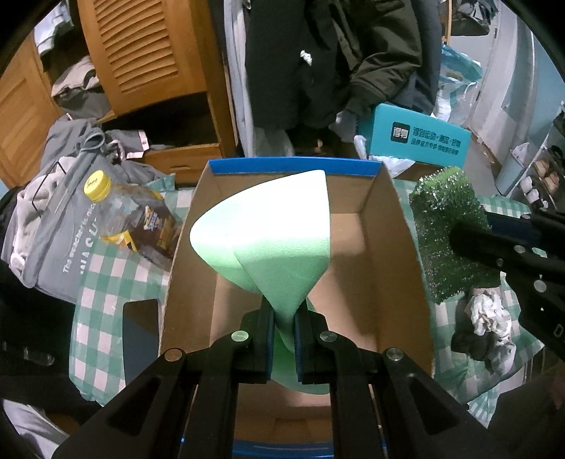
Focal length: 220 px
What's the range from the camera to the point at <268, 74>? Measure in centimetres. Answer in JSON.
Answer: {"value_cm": 39.1}
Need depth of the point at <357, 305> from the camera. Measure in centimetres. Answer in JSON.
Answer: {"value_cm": 26.1}
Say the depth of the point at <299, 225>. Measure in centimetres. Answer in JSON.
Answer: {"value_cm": 9.8}
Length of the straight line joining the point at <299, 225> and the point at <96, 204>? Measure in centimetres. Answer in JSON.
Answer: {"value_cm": 20.9}
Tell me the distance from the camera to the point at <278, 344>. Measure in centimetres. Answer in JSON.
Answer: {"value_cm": 11.9}
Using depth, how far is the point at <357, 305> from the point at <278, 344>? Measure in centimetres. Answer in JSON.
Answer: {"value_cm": 17.6}
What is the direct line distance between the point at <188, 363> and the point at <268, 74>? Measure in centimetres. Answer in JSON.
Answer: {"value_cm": 53.1}
